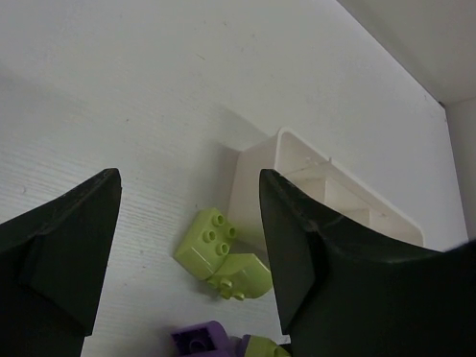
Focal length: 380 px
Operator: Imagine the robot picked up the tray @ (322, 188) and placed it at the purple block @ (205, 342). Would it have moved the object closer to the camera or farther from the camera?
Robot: closer
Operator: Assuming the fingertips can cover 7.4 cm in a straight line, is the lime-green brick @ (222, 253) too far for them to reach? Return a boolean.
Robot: true
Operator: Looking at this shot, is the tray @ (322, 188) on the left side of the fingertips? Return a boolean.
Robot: false
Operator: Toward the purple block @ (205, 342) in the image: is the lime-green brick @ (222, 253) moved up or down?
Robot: down
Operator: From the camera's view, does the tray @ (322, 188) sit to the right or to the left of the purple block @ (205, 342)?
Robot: right
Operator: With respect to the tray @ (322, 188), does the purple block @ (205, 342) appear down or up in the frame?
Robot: down
